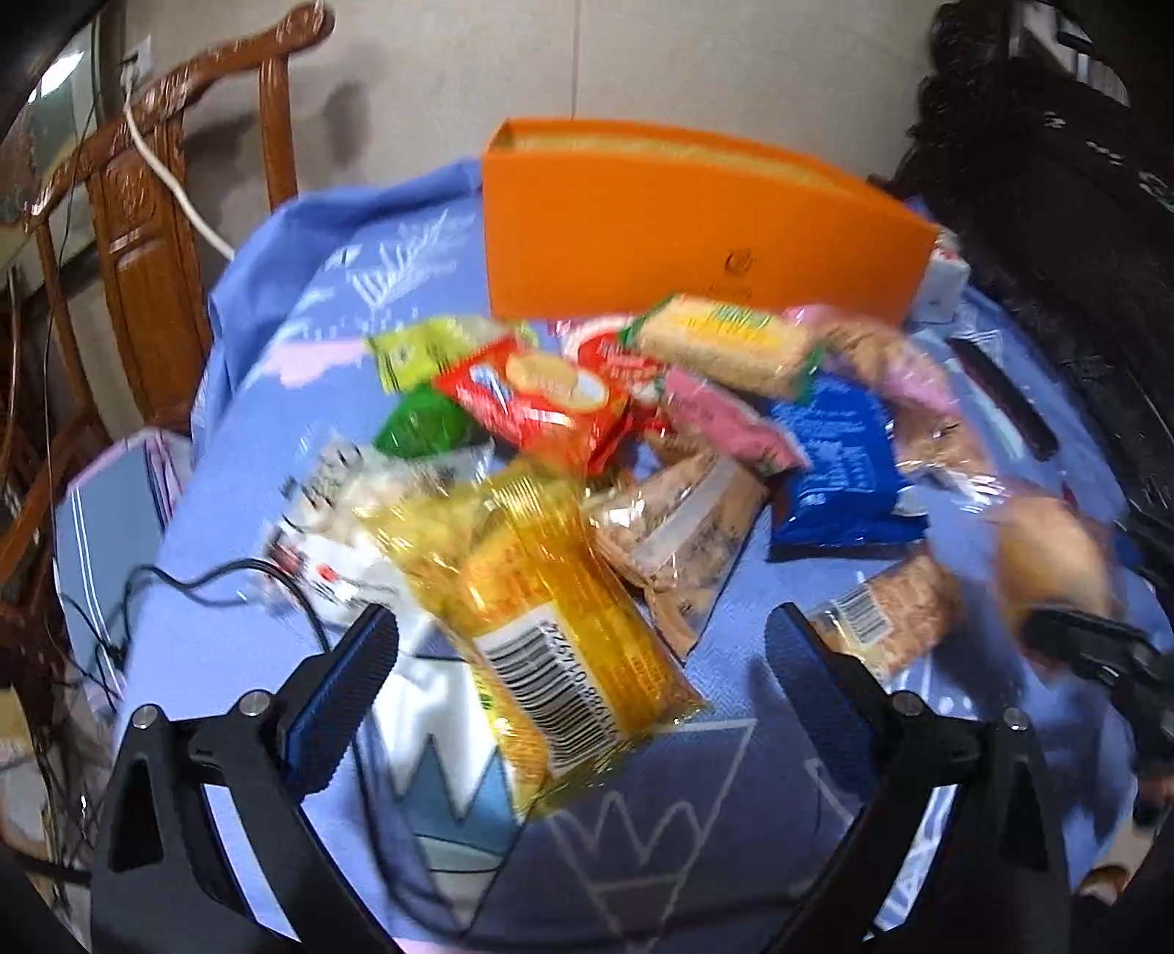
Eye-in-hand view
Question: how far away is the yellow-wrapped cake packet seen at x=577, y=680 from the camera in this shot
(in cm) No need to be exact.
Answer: 11 cm from the camera.

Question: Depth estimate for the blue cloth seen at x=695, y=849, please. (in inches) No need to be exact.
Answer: That's 4 in.

